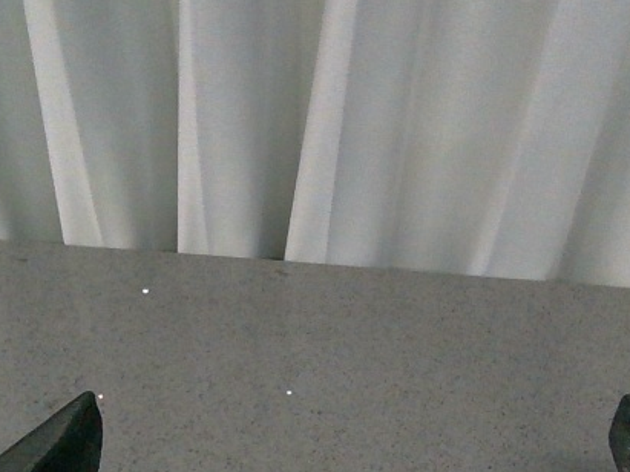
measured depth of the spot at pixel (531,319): 60.2 centimetres.
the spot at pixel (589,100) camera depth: 57.1 centimetres.
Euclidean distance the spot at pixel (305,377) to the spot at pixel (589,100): 35.7 centimetres.
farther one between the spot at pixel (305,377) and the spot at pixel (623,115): The spot at pixel (623,115).
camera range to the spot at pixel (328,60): 54.9 centimetres.
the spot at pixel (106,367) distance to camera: 50.2 centimetres.
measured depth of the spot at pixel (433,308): 60.8 centimetres.
